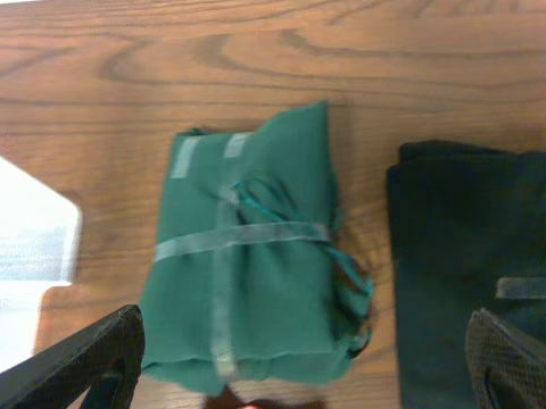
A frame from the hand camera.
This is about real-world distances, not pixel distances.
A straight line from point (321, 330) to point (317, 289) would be 0.02 m long.
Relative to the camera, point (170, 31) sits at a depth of 0.36 m.
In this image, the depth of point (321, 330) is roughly 0.21 m.
